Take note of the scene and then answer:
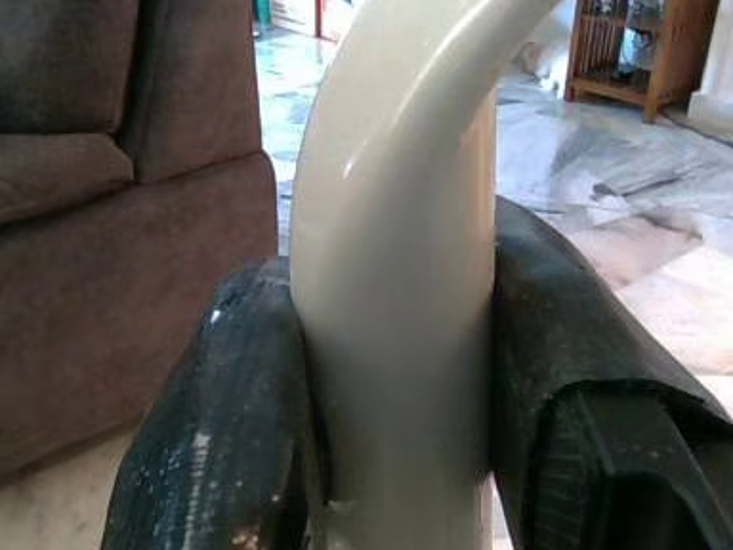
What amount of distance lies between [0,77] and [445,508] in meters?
0.924

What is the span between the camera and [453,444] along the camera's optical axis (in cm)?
8.0

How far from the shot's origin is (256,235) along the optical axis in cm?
102.6

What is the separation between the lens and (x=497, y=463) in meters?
0.079

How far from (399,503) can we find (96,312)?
2.973 feet

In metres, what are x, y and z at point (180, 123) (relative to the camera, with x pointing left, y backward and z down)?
(0.225, -0.913, -0.183)

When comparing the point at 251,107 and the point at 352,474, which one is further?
the point at 251,107

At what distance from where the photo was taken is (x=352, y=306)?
0.229 ft

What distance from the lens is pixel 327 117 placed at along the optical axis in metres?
0.070

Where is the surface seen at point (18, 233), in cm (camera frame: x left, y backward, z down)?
(39.1, -83.7, -4.6)

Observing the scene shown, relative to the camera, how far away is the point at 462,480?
84mm

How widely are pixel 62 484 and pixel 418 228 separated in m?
1.139

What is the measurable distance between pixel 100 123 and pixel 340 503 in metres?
0.884

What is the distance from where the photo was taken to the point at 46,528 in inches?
39.65

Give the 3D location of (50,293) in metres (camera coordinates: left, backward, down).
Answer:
(0.370, -0.877, 0.021)

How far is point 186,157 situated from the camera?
0.934 meters

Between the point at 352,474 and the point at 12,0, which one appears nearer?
the point at 352,474

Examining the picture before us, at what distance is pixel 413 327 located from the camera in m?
0.070

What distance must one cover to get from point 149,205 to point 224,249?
125 mm
